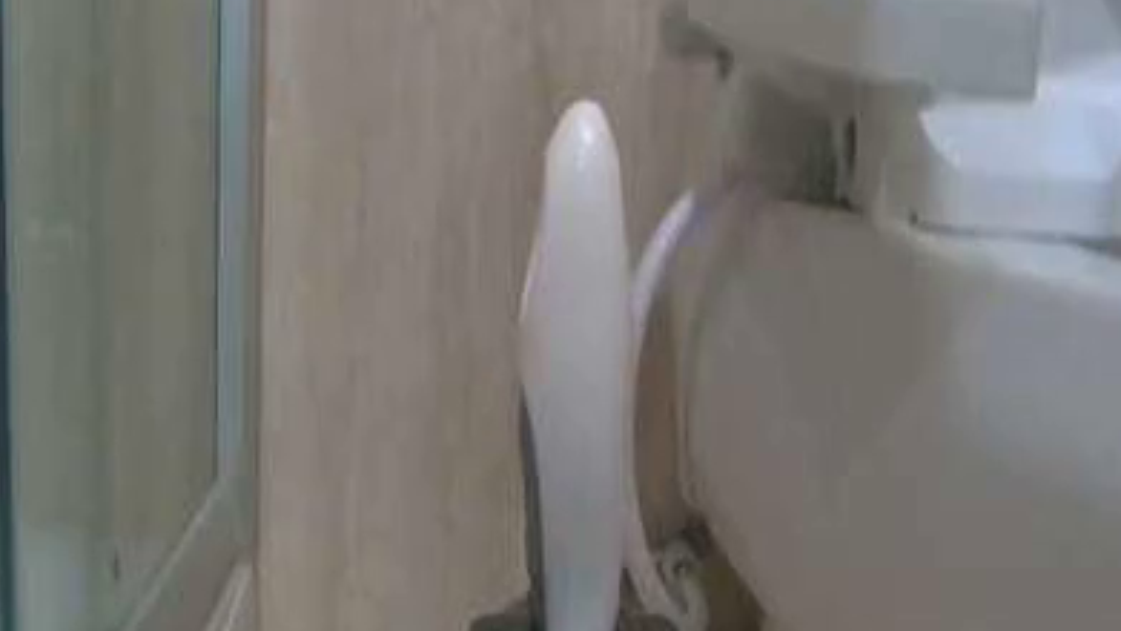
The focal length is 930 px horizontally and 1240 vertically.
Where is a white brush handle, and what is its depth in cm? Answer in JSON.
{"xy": [580, 397], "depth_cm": 17.5}
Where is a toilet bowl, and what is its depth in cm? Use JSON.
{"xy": [1102, 572], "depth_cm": 32.3}
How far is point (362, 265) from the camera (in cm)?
82.1
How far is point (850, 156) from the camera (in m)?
0.512
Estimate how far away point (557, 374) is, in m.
0.176
